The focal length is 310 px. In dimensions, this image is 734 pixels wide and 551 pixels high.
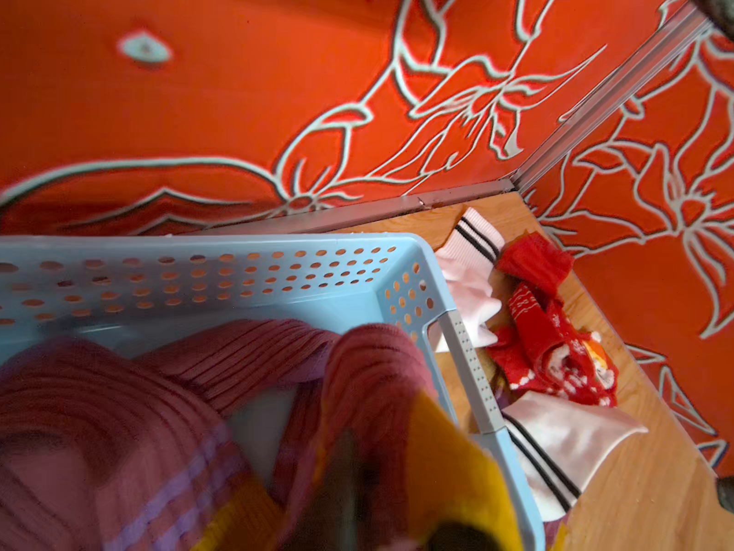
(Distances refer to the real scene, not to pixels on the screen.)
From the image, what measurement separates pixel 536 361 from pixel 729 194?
0.381 metres

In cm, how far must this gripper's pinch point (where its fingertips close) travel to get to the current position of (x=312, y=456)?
2.3

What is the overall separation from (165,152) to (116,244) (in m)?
0.080

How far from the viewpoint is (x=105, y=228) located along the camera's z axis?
235 millimetres

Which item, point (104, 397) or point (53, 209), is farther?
point (53, 209)

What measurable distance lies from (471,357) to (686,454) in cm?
44.5

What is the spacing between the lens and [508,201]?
51.1cm

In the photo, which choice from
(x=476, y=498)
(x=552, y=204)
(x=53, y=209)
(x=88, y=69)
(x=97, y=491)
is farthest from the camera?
(x=552, y=204)

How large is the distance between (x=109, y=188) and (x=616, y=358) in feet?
1.985

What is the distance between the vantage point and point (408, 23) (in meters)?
0.212

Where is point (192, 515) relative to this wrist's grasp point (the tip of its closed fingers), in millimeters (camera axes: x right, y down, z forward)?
(-92, 65, 67)

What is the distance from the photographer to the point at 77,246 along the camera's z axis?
152mm

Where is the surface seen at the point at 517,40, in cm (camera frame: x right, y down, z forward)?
(14.2, -20.8, 27.7)

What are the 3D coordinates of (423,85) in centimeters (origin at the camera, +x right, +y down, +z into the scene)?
(5.1, -15.9, 26.8)

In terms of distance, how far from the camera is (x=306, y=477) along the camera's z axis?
0.080 metres

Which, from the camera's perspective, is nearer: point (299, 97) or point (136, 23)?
point (136, 23)

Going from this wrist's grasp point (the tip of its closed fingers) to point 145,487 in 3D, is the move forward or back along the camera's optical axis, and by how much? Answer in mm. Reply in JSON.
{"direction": "forward", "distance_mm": 50}

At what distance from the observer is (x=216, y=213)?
0.278m

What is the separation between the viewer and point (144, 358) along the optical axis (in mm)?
194

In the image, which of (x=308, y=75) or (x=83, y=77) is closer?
(x=83, y=77)

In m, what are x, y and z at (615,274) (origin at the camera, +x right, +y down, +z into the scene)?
(0.437, -0.002, 0.514)

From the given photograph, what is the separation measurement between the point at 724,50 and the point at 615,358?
0.404 meters

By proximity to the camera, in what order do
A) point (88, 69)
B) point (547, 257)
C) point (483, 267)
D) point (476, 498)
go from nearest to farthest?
point (476, 498)
point (88, 69)
point (483, 267)
point (547, 257)

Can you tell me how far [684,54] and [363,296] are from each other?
540 millimetres

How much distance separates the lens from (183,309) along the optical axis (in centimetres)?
22.2

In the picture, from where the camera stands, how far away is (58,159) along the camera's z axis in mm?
183

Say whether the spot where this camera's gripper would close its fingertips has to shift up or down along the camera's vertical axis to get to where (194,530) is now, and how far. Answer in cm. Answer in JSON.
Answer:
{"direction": "down", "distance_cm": 7.1}
